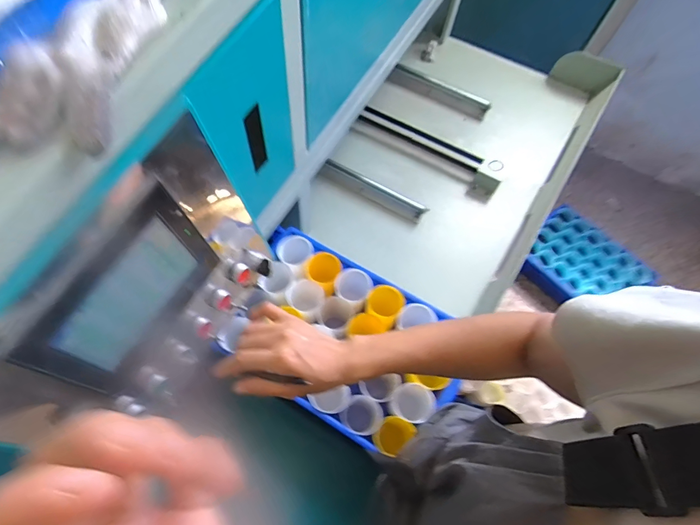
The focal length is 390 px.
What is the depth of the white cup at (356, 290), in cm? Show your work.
Endpoints: (337, 276), (368, 294)
Real size ≈ 6.8 cm
Size in the image = √((368 - 337)² + (294 - 276)²) = 36 px
Distance = focal length × real size / size in the image = 390 × 6.8 / 36 = 73.7 cm
